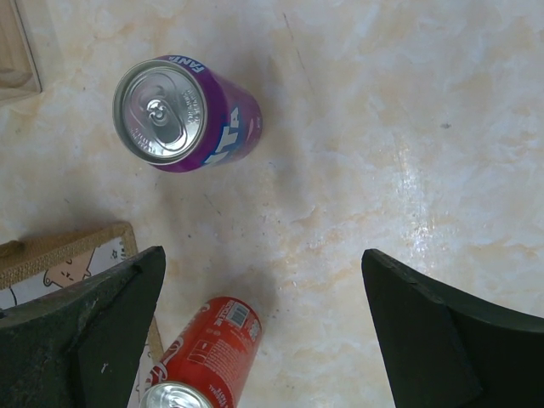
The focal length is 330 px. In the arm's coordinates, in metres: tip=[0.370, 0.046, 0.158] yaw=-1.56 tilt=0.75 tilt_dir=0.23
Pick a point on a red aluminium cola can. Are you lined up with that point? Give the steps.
Red aluminium cola can: at (202, 370)
Going straight down, the gripper lands at: (298, 206)
Offset right in the picture ~ -0.050 m
Offset up in the picture ~ -0.095 m
Picture right, in the arm's axes = (cos(yaw), sin(yaw)) = (cos(-1.56), sin(-1.56)) = (0.011, -1.000)
Picture up, in the arm's axes = (-sin(yaw), cos(yaw)) = (1.000, 0.011)
Move = offset right * picture right + offset up * picture up = -0.050 * (0.011, -1.000) + (-0.095) * (1.000, 0.011) = (-0.096, 0.049) m
Goal = tip + move = (0.370, 0.046) + (-0.096, 0.049) = (0.274, 0.095) m
Distance to move = sqrt((-0.096)**2 + 0.049**2) = 0.108 m
Lined up (within 0.02 m)? 0.108 >= 0.02, so no
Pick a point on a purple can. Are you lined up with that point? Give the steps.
Purple can: at (182, 118)
Going straight down, the gripper lands at: (298, 206)
Offset right in the picture ~ -0.049 m
Offset up in the picture ~ 0.062 m
Picture right, in the arm's axes = (cos(yaw), sin(yaw)) = (cos(-1.56), sin(-1.56)) = (0.011, -1.000)
Picture up, in the arm's axes = (-sin(yaw), cos(yaw)) = (1.000, 0.011)
Move = offset right * picture right + offset up * picture up = -0.049 * (0.011, -1.000) + 0.062 * (1.000, 0.011) = (0.061, 0.050) m
Goal = tip + move = (0.370, 0.046) + (0.061, 0.050) = (0.431, 0.096) m
Distance to move = sqrt(0.061**2 + 0.050**2) = 0.079 m
Lined up (within 0.02 m)? 0.079 >= 0.02, so no
